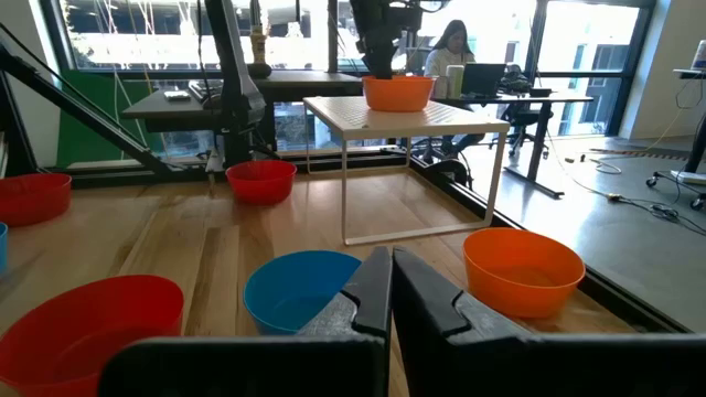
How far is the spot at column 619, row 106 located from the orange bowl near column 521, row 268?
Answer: 470.1 centimetres.
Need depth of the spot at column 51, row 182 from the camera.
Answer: 59.3 centimetres.
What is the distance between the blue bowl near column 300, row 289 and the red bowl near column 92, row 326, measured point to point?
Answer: 18.4 centimetres.
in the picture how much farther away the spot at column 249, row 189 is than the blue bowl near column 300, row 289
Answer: 22.4 centimetres.
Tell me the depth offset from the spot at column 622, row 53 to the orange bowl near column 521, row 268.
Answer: -344.6 centimetres.
